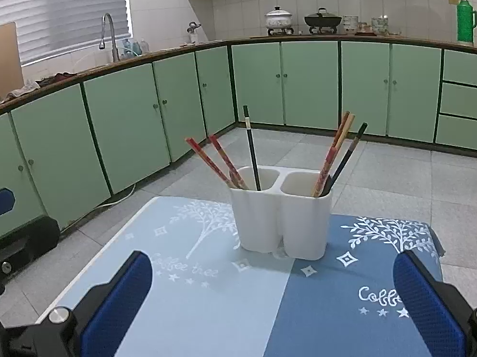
Relative to the green flask, is steering to the left a move toward or away from it?
1. away from
2. toward
1
Which side edge of the image is the green flask not close to, left or right?
1. left
2. right
1
